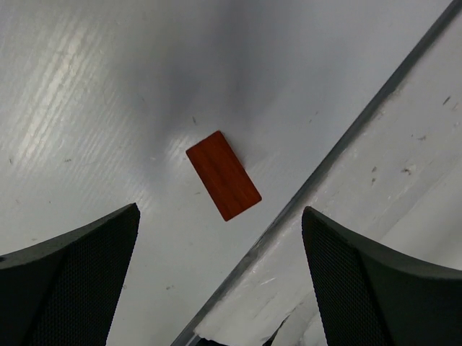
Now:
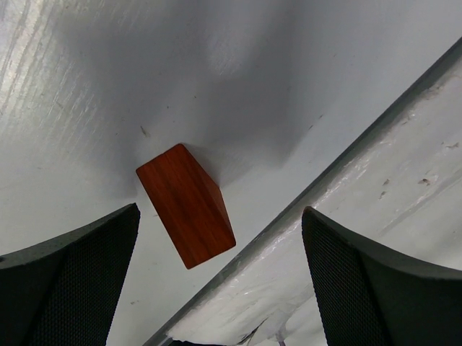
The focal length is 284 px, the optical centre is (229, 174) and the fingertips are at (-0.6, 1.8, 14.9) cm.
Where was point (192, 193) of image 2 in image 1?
[228, 163]
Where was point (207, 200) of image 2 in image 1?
[239, 169]
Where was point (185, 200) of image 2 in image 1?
[223, 169]
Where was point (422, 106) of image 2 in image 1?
[390, 105]
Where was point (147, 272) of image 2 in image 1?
[184, 253]
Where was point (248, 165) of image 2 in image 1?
[266, 150]
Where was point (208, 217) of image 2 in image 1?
[240, 180]
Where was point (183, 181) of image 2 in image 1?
[221, 156]
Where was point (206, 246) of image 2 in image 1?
[239, 202]
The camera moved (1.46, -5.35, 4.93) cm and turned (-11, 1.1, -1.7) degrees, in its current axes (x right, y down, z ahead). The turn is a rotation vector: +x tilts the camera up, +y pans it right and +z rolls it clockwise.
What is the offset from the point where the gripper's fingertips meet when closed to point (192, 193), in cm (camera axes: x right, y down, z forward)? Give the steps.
Match in image 1: (228, 163)
Lens distortion: small
Corrected for the turn = (228, 163) rotated by (11, -1.1, 1.7) degrees = (224, 107)
Shift in y = 107 - 193 = -86 px
Pixels from centre = 107 - 174 = -67 px
Depth = (focal length * move down - pixels from centre * move ahead) / shift = (284 * (-5.35) - (-67) * 4.93) / (-86) = (-1519.4 - (-330.31)) / (-86) = -1189.09 / (-86) = 13.8 cm
Right of the camera = (x - centre x) * depth / focal length = (192 - 229) * 13.8 / 284 = -1.8 cm
Down from the camera = (y - centre y) * depth / focal length = (193 - 174) * 13.8 / 284 = 0.9 cm
From the fingertips = (right, down, depth) - fingertips = (-1.8, 0.9, 13.8) - (-0.6, 1.8, 14.9) = (-1.2, -0.9, -1.1) cm
Would the fingertips close on that exact spot? maybe
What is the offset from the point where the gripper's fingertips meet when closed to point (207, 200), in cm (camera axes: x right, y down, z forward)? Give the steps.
Match in image 1: (239, 169)
Lens distortion: small
Corrected for the turn = (239, 169) rotated by (11, -1.1, 1.7) degrees = (235, 114)
Shift in y = 114 - 200 = -86 px
Pixels from centre = 114 - 174 = -60 px
Depth = (focal length * move down - pixels from centre * move ahead) / shift = (284 * (-5.35) - (-60) * 4.93) / (-86) = (-1519.4 - (-295.8)) / (-86) = -1223.6 / (-86) = 14.2 cm
Right of the camera = (x - centre x) * depth / focal length = (207 - 229) * 14.2 / 284 = -1.1 cm
Down from the camera = (y - centre y) * depth / focal length = (200 - 174) * 14.2 / 284 = 1.3 cm
From the fingertips = (right, down, depth) - fingertips = (-1.1, 1.3, 14.2) - (-0.6, 1.8, 14.9) = (-0.5, -0.5, -0.7) cm
Would the fingertips close on that exact spot? yes
